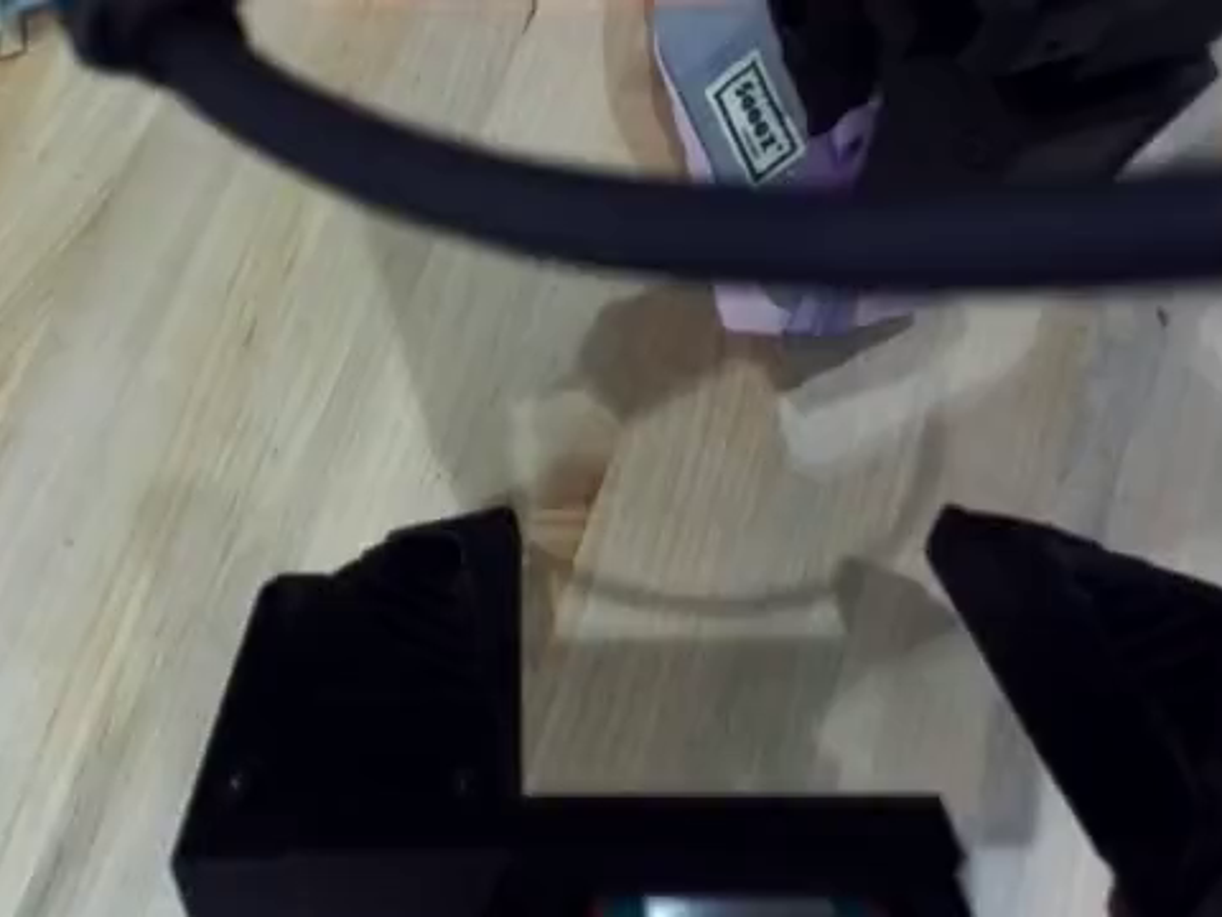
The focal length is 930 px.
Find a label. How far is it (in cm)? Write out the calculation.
Location: (767, 143)
Opposite edges: (731, 71), (780, 168)
Size in pixels = sqrt((780 - 731)^2 + (168 - 71)^2) = 109 px
True size ≈ 3.6 cm
Distance = focal length * true size / size in pixels = 930 * 3.6 / 109 = 30.7 cm
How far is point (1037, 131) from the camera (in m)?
0.167
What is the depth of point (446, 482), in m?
0.328
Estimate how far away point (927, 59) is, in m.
0.155
